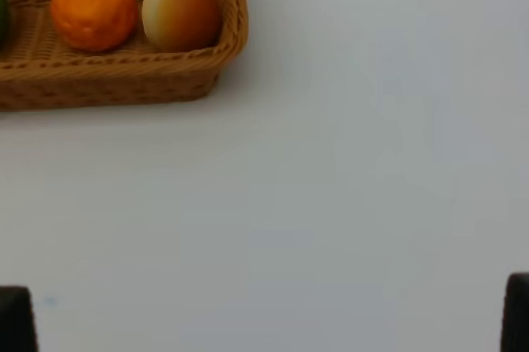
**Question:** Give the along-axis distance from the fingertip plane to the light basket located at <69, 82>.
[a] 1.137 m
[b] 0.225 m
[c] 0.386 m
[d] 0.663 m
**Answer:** [c]

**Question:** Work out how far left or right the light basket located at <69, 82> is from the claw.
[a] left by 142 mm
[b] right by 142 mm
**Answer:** [a]

